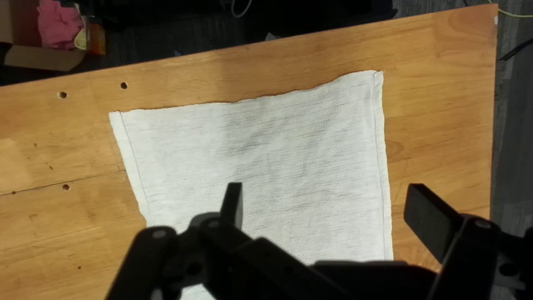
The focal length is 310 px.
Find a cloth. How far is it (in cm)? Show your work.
Pixel: (293, 143)
Edge pixels: (129, 180), (386, 164)
Size in the image = sqrt((386 - 129)**2 + (180 - 164)**2) = 257 px
Physical size ~ 40.2 cm
Depth = focal length * physical size / size in the image = 310 * 40.2 / 257 = 48.5 cm
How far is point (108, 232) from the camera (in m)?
0.468
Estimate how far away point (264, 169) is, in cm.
47.5
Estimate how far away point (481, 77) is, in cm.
48.2
